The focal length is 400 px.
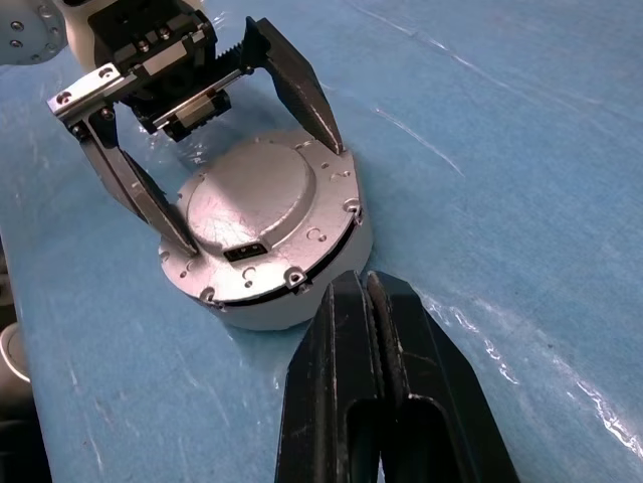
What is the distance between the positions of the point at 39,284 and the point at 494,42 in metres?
0.305

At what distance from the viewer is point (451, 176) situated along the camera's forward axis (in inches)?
7.43

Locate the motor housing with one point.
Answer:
[292,303]

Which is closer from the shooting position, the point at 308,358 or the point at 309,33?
the point at 308,358

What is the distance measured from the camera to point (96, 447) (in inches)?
6.96

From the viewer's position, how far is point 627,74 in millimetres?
187

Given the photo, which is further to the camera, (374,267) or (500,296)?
(374,267)

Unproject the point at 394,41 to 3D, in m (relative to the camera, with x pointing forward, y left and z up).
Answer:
(0.249, -0.049, 0.128)

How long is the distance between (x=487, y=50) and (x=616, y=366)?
0.174 meters

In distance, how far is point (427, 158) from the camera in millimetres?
198

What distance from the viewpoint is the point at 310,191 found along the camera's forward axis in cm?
15.9

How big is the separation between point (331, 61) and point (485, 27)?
94 millimetres

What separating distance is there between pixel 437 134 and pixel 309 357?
167 mm

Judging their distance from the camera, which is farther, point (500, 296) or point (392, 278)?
point (500, 296)

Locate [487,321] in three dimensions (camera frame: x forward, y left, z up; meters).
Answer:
(0.153, -0.066, -0.030)

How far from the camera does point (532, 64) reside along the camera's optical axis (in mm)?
207

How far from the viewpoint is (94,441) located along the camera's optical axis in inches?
7.04

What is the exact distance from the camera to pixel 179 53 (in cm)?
16.8
